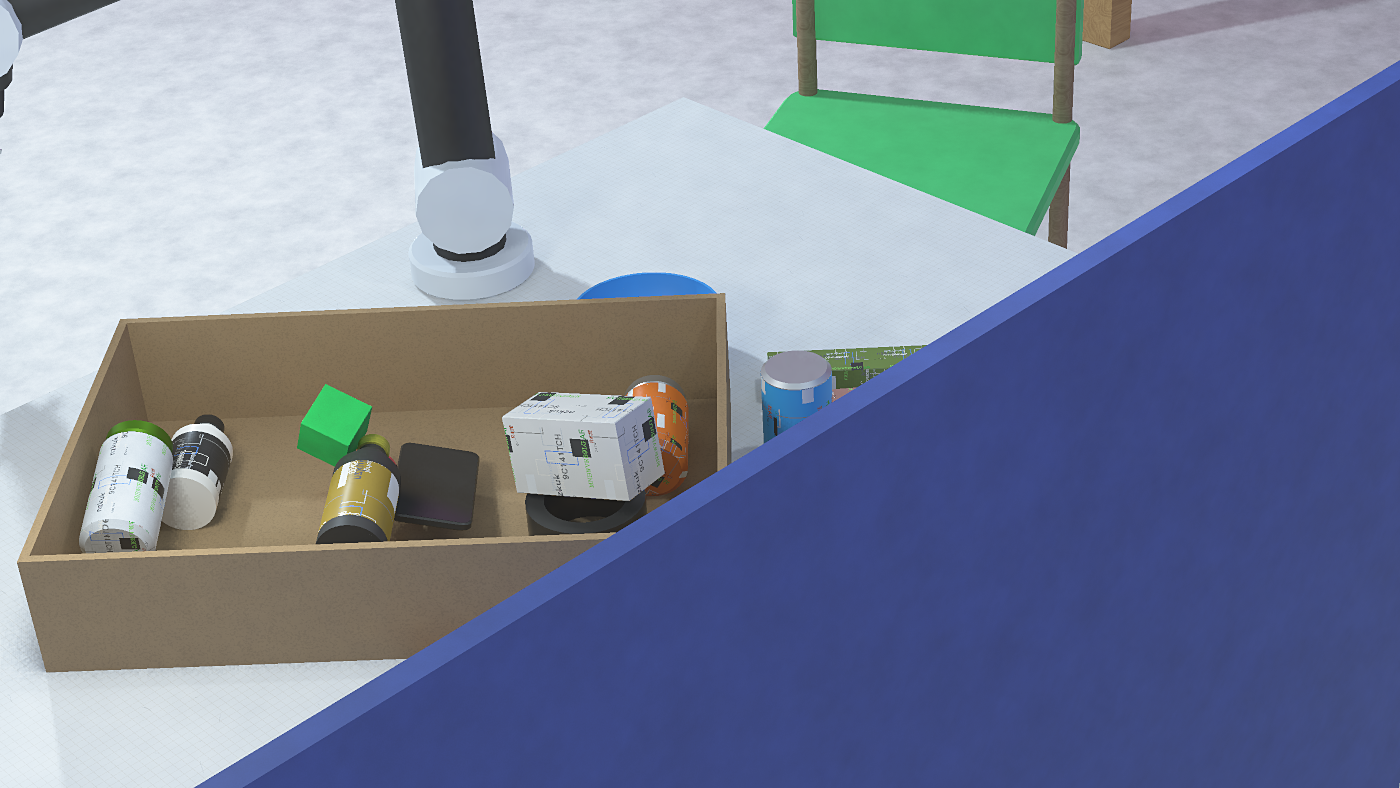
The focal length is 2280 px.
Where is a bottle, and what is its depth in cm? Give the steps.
Location: (361, 495)
Endpoints: (330, 485), (397, 499)
Apparent size = √((397 - 330)² + (499 - 485)²) = 68 px
Real size ≈ 5.9 cm
Distance from the camera = focal length · real size / apparent size = 2280 · 5.9 / 68 = 197.8 cm
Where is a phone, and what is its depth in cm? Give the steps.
Location: (437, 486)
Endpoints: (401, 481), (475, 492)
Apparent size = √((475 - 401)² + (492 - 481)²) = 75 px
Real size ≈ 6.9 cm
Distance from the camera = focal length · real size / apparent size = 2280 · 6.9 / 75 = 209.8 cm
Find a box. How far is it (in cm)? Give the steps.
Location: (584, 445)
Endpoints: (507, 442), (660, 450)
Apparent size = √((660 - 507)² + (450 - 442)²) = 153 px
Real size ≈ 13.9 cm
Distance from the camera = focal length · real size / apparent size = 2280 · 13.9 / 153 = 207.1 cm
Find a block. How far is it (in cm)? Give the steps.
Location: (333, 425)
Endpoints: (318, 458), (349, 396)
Apparent size = √((349 - 318)² + (458 - 396)²) = 69 px
Real size ≈ 6.4 cm
Distance from the camera = focal length · real size / apparent size = 2280 · 6.4 / 69 = 211.5 cm
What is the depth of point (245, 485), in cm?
220.6
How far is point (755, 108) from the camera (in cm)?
438.7
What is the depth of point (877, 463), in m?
1.559
